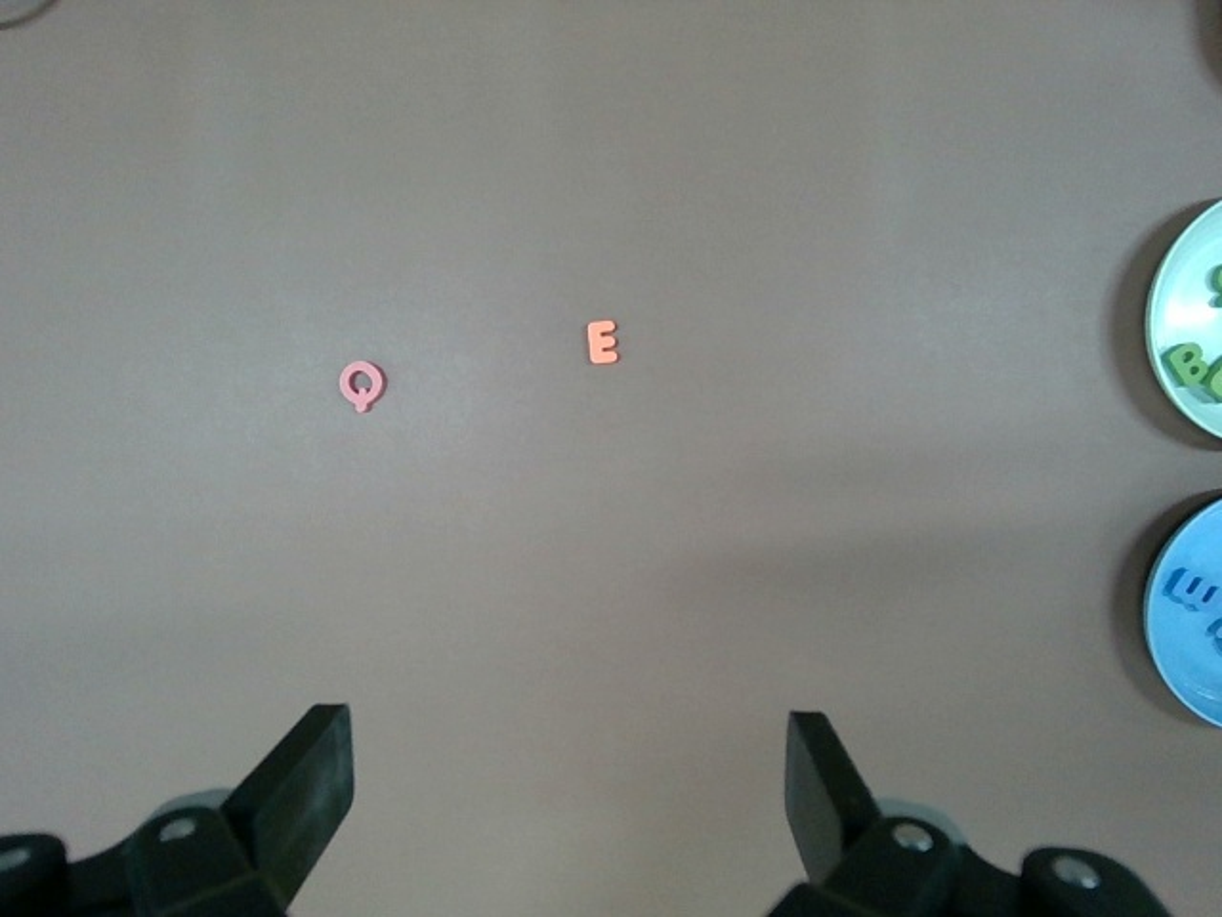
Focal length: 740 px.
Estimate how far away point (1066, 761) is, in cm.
60.2
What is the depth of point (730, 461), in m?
0.58
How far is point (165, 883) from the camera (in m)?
0.09
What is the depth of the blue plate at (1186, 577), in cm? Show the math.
Real size: about 14.1 cm
Edge pixels: (1183, 524), (1183, 703)
Size in the image = 703 - 524 = 179 px
Depth = focal length * real size / size in the image = 740 * 14.1 / 179 = 58.3 cm
